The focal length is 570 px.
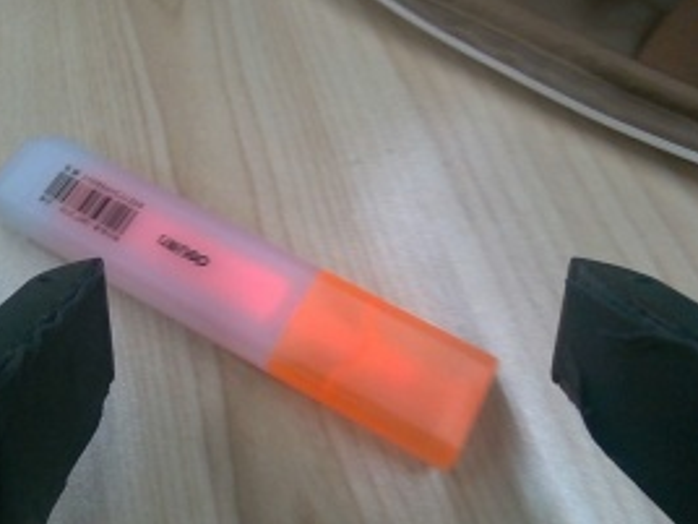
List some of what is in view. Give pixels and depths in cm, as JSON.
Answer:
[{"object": "highlighter", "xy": [253, 295], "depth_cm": 11.6}]

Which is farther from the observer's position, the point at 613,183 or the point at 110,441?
the point at 613,183

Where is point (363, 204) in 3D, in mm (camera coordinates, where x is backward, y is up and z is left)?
(-143, 14, -3)

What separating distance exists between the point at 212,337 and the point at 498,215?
7.5 centimetres

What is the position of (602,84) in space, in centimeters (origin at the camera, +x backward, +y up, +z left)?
(-15.1, 4.5, -6.4)

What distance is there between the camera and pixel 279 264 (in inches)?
4.74

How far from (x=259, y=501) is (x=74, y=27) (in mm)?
143

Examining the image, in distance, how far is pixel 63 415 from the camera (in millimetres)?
72

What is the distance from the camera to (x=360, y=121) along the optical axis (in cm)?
15.2

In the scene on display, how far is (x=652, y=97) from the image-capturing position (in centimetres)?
14.8

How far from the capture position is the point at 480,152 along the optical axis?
150mm

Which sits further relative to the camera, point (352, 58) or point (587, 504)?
point (352, 58)

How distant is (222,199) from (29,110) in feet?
0.21

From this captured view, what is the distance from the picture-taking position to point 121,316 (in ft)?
0.42

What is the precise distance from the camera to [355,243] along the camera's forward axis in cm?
13.9

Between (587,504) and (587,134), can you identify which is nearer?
(587,504)

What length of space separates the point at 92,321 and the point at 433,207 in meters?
0.09

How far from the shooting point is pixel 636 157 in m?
0.15
